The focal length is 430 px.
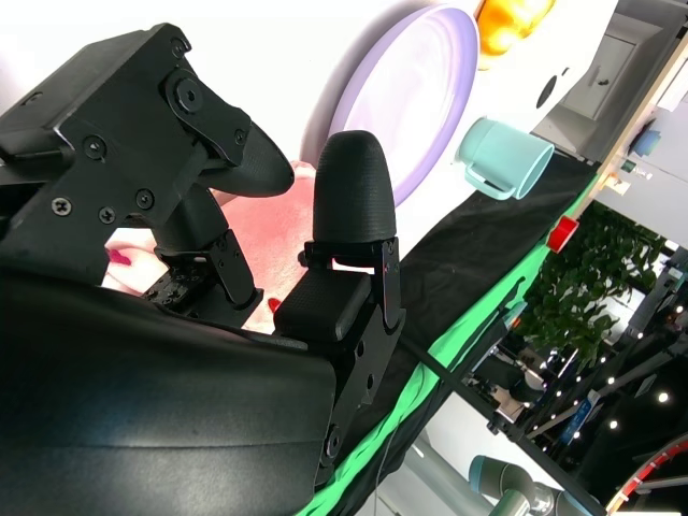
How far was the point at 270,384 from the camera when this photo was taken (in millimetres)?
75

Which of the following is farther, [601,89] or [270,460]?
[601,89]

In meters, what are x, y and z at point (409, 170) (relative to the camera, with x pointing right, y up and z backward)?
(0.065, 0.095, -0.446)

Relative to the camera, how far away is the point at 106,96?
0.233ft

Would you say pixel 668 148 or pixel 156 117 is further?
pixel 668 148

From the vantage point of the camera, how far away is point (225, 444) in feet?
0.22

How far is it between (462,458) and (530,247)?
908 millimetres

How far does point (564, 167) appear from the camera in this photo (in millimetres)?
1022

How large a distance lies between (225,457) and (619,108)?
82.57 inches

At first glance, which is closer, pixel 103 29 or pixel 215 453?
pixel 215 453

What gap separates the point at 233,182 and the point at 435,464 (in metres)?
1.58

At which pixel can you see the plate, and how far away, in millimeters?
(414, 90), 367 millimeters

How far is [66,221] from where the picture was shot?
0.215 ft

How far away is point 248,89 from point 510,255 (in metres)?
0.83

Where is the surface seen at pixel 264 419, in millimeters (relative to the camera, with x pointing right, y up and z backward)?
(-14, -28, -73)

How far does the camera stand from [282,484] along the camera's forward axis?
7.8 centimetres

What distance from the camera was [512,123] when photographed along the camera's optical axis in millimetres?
639

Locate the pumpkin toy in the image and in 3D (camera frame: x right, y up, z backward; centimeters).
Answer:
(511, 22), at (14.6, 21.3, -37.3)

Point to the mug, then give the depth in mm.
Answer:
(500, 156), 511 mm

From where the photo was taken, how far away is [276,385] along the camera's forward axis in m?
0.08
